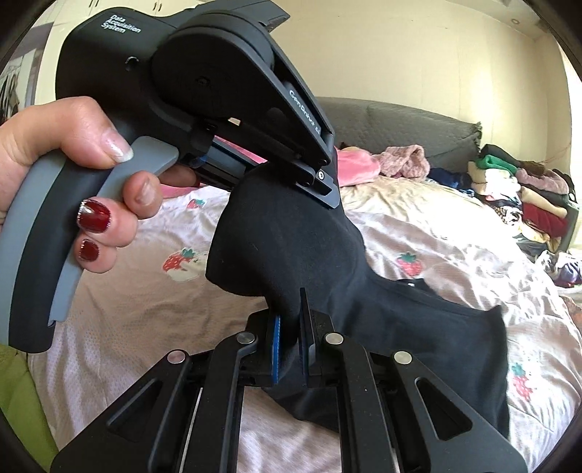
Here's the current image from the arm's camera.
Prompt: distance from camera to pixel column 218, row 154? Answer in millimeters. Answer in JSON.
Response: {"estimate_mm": 128}

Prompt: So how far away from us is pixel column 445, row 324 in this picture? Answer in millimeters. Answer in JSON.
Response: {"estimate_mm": 214}

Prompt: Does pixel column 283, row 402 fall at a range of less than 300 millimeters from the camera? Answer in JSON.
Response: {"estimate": true}

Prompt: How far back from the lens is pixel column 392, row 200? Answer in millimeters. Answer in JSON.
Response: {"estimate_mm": 819}

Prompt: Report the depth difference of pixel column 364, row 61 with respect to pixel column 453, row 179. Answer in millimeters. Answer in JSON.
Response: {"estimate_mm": 267}

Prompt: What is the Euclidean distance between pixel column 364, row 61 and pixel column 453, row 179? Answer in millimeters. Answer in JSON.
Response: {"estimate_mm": 1437}

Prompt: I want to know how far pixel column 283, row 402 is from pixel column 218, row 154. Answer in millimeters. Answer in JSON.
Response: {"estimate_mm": 198}

